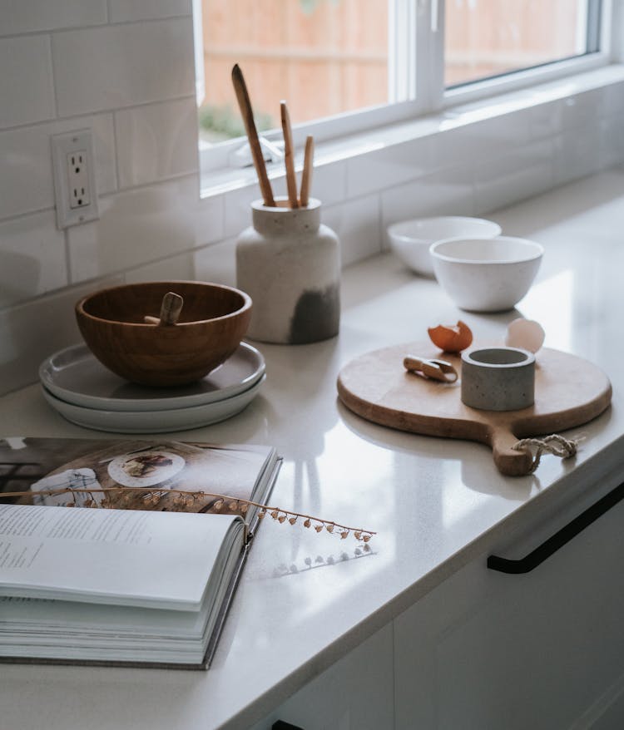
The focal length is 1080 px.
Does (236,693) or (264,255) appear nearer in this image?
(236,693)

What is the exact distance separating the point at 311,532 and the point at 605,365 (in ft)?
2.03

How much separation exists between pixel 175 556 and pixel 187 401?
41 centimetres

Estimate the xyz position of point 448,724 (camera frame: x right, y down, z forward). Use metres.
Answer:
(0.14, 0.38, 1.14)

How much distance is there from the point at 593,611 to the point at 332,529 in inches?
18.9

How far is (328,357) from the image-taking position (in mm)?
1593

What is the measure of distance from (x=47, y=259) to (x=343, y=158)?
723 millimetres

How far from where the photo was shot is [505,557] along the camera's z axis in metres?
1.17

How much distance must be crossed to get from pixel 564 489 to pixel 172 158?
0.79 m

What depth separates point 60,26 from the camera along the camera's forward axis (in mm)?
1398

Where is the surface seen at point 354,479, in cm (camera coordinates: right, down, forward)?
(5, 13, 120)

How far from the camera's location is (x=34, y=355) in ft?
4.88

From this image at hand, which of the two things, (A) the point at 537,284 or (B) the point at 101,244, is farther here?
(A) the point at 537,284

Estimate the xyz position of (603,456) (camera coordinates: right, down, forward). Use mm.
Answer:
(342, 107, 1266)

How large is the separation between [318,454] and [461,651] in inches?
11.1

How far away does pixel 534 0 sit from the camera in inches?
117

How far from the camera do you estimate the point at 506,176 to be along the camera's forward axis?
97.7 inches

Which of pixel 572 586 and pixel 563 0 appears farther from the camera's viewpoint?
pixel 563 0

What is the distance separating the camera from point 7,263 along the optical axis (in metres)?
1.41

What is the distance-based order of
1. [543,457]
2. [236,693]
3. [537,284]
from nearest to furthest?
[236,693] < [543,457] < [537,284]

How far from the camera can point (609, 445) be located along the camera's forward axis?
1.27 metres

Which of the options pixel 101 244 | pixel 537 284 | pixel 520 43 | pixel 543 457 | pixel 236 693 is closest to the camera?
pixel 236 693

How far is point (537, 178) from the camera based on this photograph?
259 centimetres
